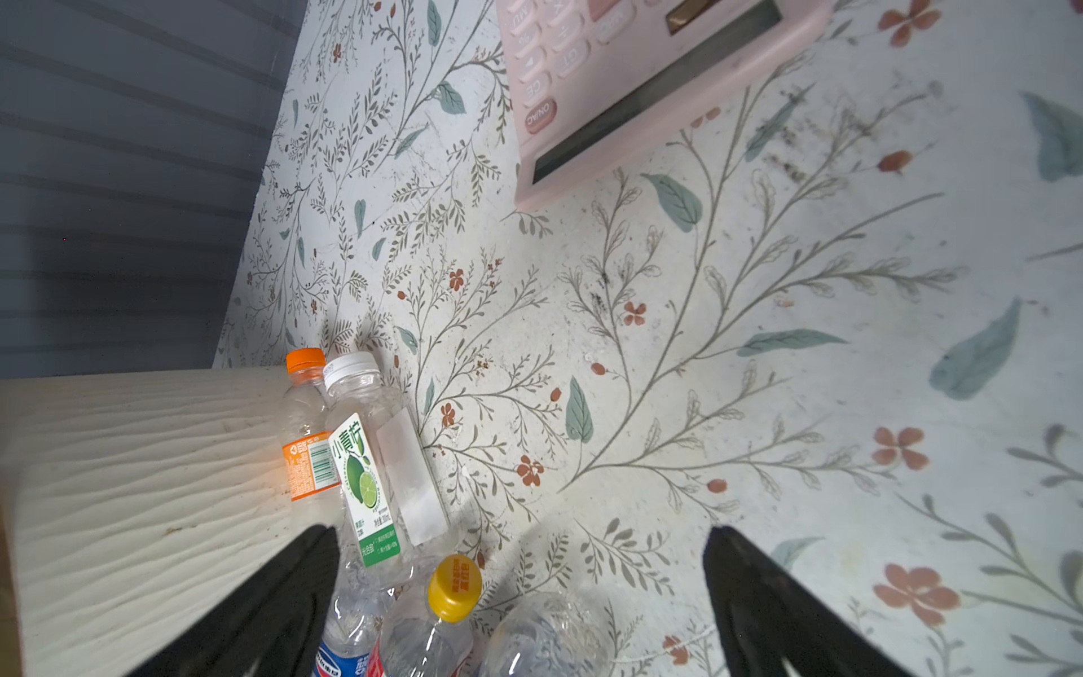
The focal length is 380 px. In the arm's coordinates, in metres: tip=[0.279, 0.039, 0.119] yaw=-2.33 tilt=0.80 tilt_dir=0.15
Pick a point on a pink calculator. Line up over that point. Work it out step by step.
Pink calculator: pixel (618, 69)
Going straight down, the gripper lands at: (663, 442)
Gap right in the image ≈ -0.007 m
Gap up in the image ≈ 0.152 m
Image right, in the arm's axes = (cos(yaw), sin(yaw)) = (cos(-2.33), sin(-2.33)) = (-0.688, -0.725)
Image up, in the arm's axes = (-sin(yaw), cos(yaw)) = (0.725, -0.688)
Move = gap right × image right + gap up × image up = -0.007 × (-0.688, -0.725) + 0.152 × (0.725, -0.688) = (0.115, -0.100) m
New position = tip + move = (0.279, 0.039) + (0.115, -0.100) = (0.394, -0.061) m
Length of the move = √(0.115² + (-0.100)²) = 0.152 m
Lined up already (within 0.02 m)? 0.152 ≥ 0.02, so no
